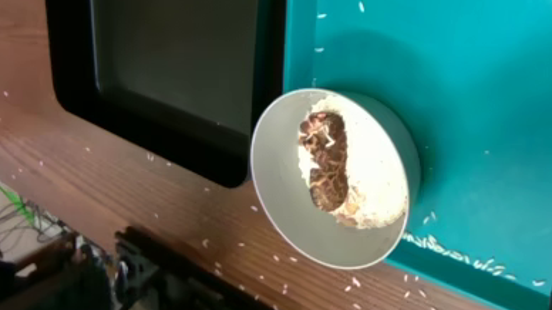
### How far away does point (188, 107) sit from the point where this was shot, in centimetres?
43.0 centimetres

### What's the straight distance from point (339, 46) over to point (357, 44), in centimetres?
1.5 centimetres

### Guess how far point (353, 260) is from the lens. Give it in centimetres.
30.2 centimetres

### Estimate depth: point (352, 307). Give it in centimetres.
37.5 centimetres

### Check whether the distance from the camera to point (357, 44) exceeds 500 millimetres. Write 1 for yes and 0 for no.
0

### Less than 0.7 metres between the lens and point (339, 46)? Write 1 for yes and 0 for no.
1

